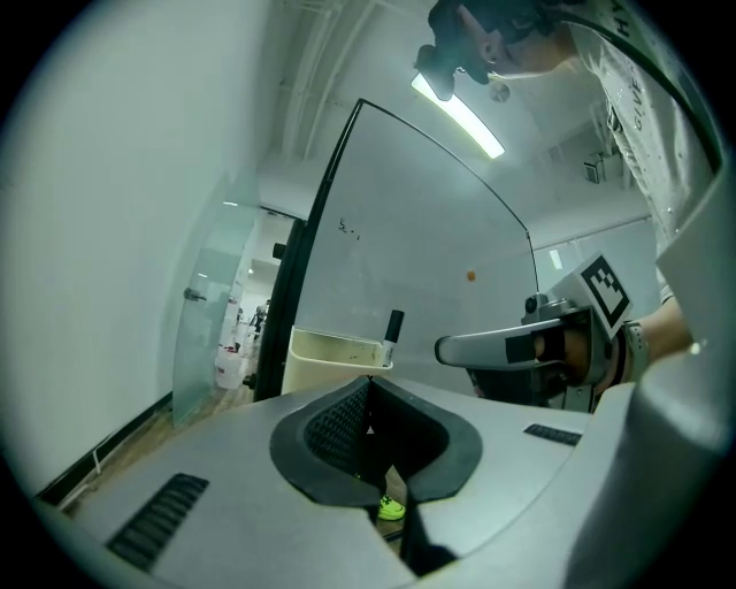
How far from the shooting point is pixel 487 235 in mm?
556

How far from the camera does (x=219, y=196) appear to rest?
115.2 cm

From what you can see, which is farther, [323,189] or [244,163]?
[244,163]

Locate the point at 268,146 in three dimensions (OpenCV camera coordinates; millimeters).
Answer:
(-1401, -2062, 1810)

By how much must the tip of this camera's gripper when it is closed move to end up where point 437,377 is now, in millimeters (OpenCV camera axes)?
(150, 140, 244)

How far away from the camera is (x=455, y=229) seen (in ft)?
1.536

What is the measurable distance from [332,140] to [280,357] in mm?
3063

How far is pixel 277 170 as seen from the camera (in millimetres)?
2148

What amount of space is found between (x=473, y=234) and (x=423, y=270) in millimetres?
294

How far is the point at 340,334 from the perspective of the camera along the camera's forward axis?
283 mm

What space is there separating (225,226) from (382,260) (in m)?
1.925

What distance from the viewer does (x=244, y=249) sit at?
1.937 meters

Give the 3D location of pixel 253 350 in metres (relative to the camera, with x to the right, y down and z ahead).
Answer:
(-1.913, 0.970, 2.518)

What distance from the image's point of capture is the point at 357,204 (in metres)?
0.336

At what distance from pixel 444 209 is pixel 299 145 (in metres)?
2.865

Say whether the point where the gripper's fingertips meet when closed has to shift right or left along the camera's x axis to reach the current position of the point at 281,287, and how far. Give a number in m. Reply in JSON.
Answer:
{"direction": "left", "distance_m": 0.138}

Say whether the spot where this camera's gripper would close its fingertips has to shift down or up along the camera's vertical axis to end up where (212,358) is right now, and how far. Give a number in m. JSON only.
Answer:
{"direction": "down", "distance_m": 0.674}

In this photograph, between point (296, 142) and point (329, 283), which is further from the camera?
point (296, 142)

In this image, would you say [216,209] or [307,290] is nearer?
[307,290]

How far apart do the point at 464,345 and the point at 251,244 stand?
2.729 m

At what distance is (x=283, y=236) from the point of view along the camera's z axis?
2508mm

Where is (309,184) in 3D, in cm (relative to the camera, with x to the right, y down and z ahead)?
(-89.8, -167.6, 236.2)

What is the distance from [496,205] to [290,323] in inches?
38.32

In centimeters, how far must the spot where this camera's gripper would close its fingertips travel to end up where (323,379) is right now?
7.8

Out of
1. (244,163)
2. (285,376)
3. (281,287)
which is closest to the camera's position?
(285,376)

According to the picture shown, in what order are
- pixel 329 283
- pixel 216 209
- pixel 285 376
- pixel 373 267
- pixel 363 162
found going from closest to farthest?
pixel 285 376 < pixel 329 283 < pixel 373 267 < pixel 363 162 < pixel 216 209

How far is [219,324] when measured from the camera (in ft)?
5.236
